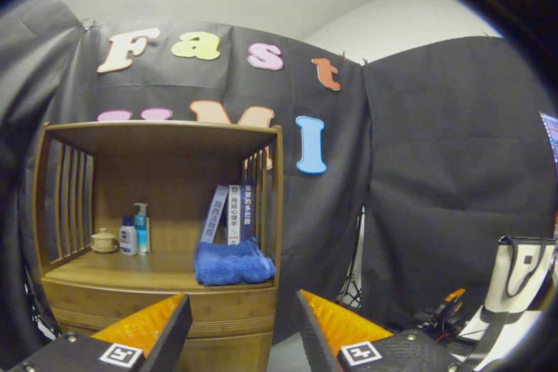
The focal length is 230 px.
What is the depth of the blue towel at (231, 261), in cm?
49.6
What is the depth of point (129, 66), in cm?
71.1
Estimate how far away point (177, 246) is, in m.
0.779
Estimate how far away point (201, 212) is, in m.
0.799
